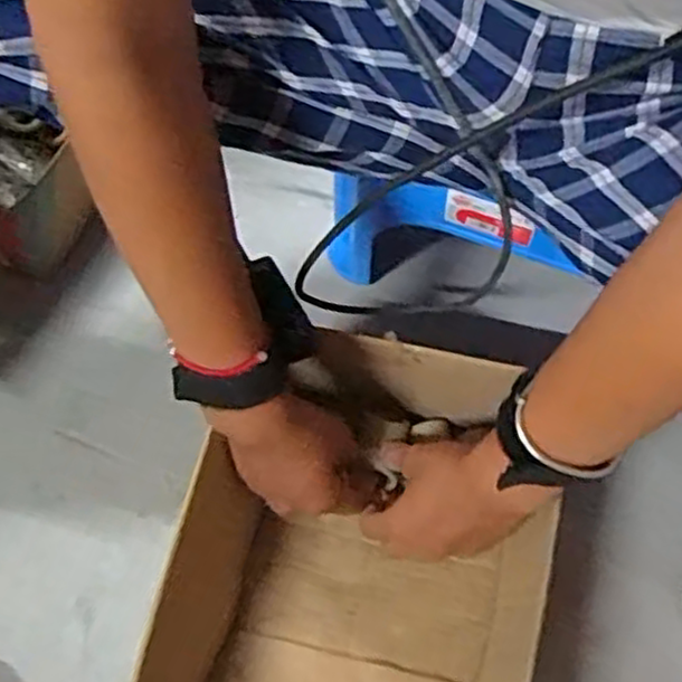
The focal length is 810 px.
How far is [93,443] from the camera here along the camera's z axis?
65.3 cm

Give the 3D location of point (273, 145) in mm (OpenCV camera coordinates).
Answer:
(-37, -108, 447)

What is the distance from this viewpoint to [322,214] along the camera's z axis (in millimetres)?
725

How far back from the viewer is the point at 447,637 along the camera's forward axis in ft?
1.866

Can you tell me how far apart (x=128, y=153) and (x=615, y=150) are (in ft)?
0.711

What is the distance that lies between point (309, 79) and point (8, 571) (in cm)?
44.3

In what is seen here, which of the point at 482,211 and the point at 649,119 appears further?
the point at 482,211

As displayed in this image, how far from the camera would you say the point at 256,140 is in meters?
0.444

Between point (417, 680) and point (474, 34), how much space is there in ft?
1.402

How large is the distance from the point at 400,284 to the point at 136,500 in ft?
0.905

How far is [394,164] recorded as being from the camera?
447 mm

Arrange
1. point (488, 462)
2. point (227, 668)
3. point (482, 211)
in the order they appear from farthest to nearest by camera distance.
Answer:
point (227, 668)
point (482, 211)
point (488, 462)

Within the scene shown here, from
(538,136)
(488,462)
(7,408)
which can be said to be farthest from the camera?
(7,408)

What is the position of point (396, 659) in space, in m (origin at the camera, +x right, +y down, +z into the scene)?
(0.039, 0.226, 0.578)

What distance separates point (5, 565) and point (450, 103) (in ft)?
1.573

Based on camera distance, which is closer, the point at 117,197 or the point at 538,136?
the point at 117,197

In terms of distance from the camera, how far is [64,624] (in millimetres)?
607

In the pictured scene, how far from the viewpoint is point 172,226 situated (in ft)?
1.190

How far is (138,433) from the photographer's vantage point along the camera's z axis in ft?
2.156

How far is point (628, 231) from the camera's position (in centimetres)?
37.0

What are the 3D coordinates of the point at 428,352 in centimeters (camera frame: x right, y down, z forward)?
(5.9, 0.8, 54.0)

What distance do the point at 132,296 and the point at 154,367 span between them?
6.4 cm

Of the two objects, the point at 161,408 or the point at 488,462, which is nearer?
the point at 488,462
